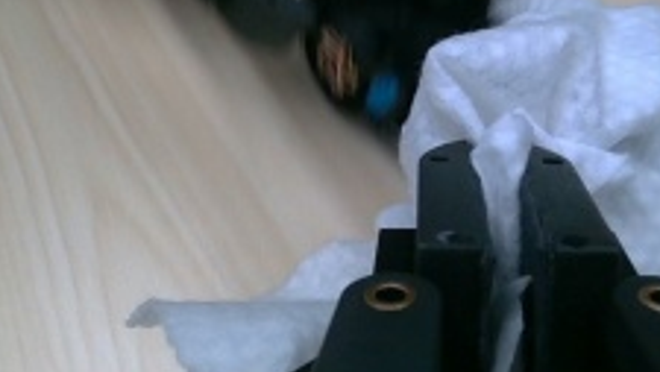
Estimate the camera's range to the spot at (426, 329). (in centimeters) about 6.3 cm
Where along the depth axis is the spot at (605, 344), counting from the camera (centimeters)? about 6.7 cm
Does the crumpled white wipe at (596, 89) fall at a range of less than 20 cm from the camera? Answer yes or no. yes
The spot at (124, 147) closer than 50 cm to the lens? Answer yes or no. yes
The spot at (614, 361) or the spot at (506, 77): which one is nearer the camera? the spot at (614, 361)
